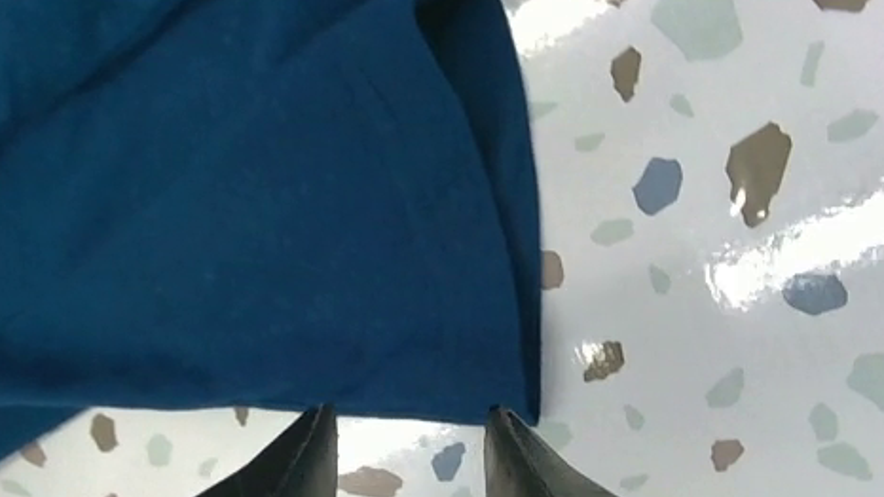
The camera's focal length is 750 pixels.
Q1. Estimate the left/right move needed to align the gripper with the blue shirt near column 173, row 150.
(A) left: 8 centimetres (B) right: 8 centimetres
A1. (A)

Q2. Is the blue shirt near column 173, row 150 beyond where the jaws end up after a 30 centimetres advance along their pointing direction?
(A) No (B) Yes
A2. (A)

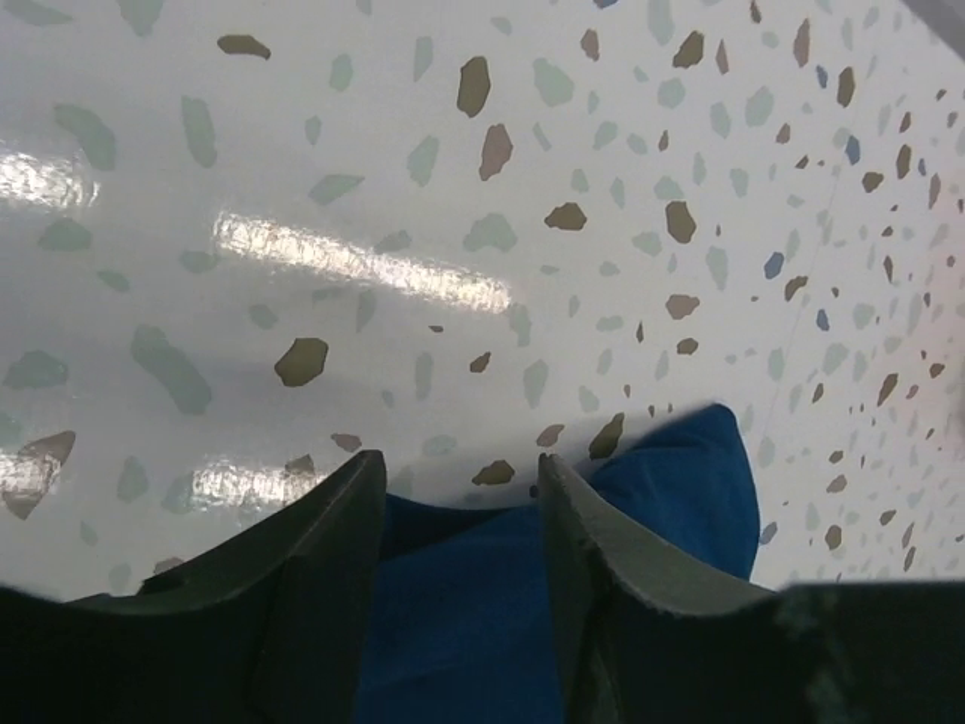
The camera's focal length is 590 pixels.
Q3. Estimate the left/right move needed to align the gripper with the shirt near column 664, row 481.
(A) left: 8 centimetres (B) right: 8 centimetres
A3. (B)

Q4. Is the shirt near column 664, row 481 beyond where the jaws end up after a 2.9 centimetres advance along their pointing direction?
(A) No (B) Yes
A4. (B)

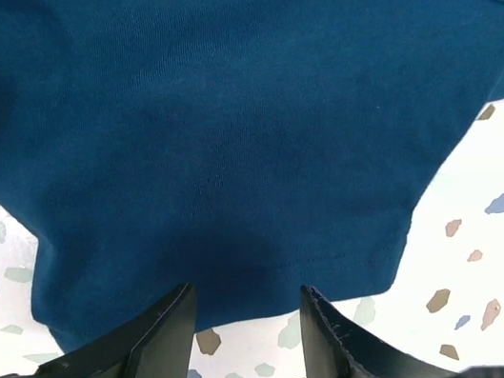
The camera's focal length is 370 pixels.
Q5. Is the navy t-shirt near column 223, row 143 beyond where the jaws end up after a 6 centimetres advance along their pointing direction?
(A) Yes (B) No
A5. (B)

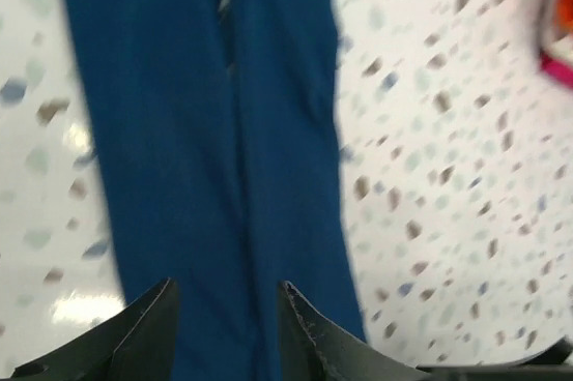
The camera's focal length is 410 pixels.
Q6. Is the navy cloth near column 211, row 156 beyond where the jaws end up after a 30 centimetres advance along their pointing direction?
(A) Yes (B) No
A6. (B)

